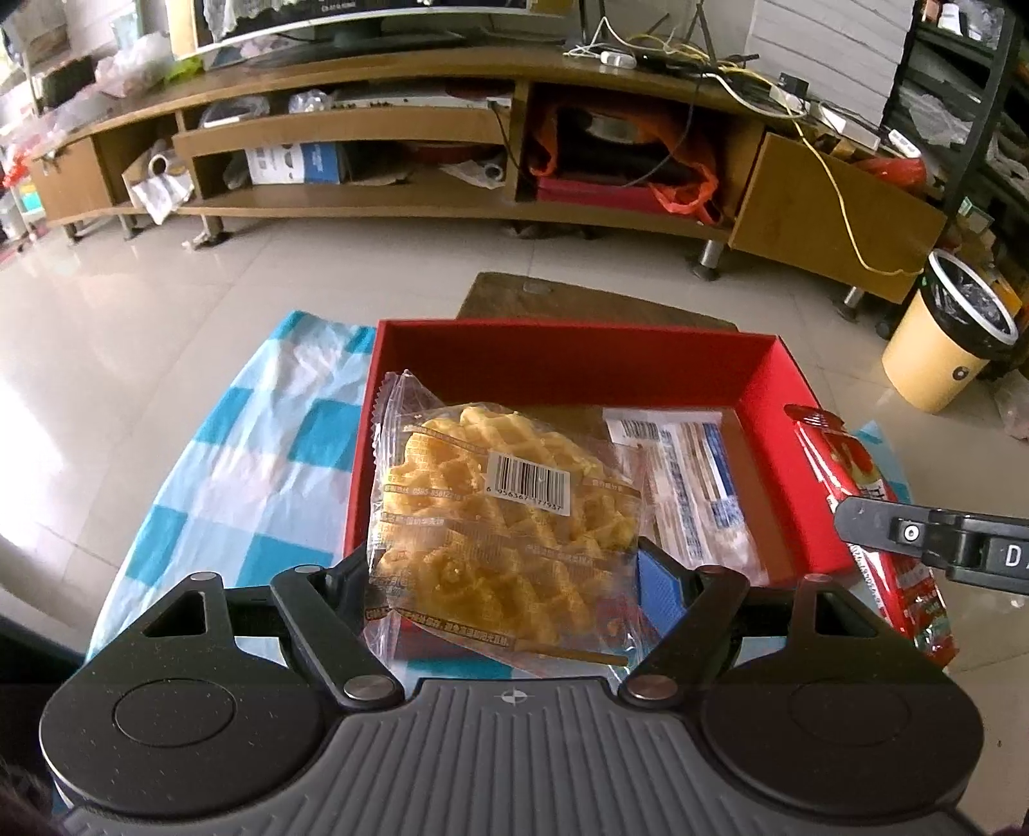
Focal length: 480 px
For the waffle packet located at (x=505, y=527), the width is 7.8 centimeters.
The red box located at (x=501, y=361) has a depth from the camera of 30.5 centimeters.
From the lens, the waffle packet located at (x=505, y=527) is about 12.9 centimeters away.
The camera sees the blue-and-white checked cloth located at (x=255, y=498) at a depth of 27.0 centimeters.
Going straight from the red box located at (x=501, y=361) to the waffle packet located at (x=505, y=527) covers 19.1 centimeters.
